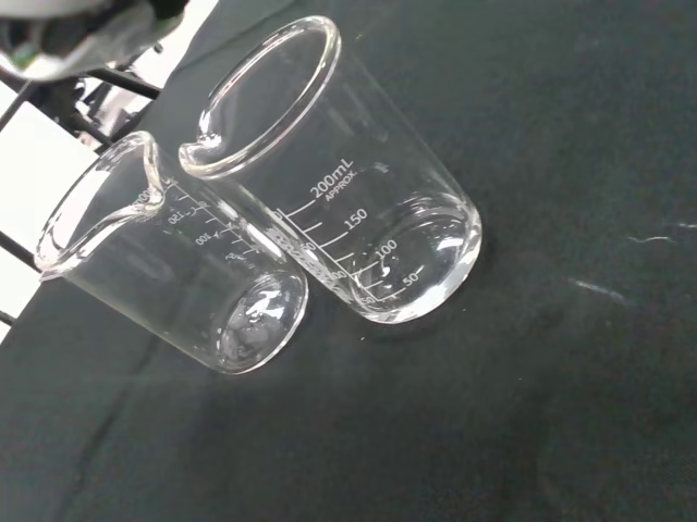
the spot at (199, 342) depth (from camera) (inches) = 11.9
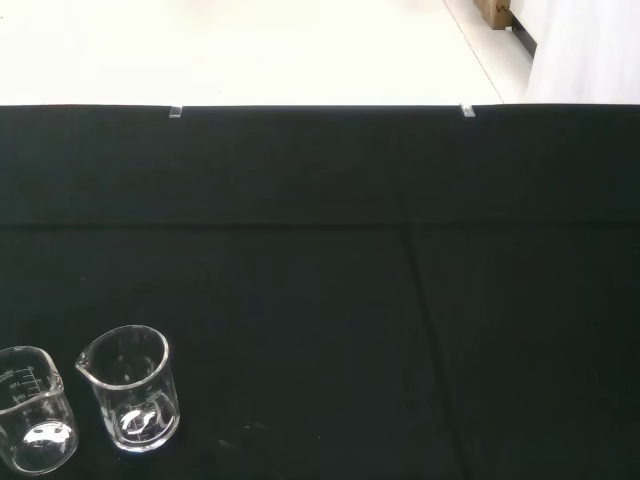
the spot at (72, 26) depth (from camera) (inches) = 102.5
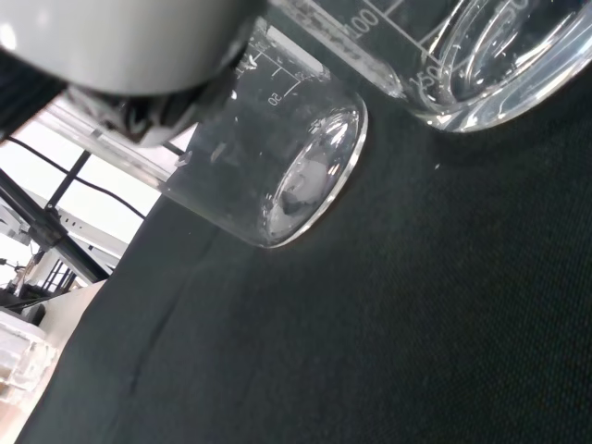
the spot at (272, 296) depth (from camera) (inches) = 6.7
